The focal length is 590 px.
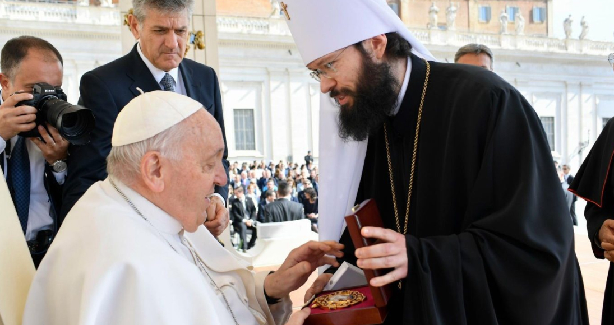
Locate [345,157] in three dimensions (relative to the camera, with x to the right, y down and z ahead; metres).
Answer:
(0.14, -0.02, 2.24)

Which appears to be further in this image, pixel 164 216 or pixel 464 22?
pixel 464 22

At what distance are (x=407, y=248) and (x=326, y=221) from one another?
1.88 ft

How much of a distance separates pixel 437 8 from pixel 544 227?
36.9 metres

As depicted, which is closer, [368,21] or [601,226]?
[368,21]

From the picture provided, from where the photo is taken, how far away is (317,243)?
2.01 metres

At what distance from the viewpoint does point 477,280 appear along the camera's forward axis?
1.72m

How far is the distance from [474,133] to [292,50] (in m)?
27.6

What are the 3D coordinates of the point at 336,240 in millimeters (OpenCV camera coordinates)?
(107, 288, 2174)

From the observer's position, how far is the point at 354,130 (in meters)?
2.11

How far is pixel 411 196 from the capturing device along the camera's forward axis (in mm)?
2062

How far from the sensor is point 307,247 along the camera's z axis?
205 centimetres

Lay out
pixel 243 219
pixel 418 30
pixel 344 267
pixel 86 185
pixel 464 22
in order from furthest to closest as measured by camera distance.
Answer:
pixel 464 22 → pixel 418 30 → pixel 243 219 → pixel 86 185 → pixel 344 267

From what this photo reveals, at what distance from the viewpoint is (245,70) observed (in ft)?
91.2

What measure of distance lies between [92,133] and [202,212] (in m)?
1.02

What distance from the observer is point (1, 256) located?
1597 mm

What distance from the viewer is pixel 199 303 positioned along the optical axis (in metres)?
1.54

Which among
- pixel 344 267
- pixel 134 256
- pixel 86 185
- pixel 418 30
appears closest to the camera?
pixel 134 256

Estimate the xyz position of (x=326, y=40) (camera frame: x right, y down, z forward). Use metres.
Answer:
(0.07, -0.44, 2.12)

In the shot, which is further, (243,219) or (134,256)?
(243,219)

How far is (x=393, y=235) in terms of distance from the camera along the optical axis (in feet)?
5.37

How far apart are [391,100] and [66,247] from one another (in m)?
1.17

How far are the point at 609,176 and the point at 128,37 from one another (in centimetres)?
373
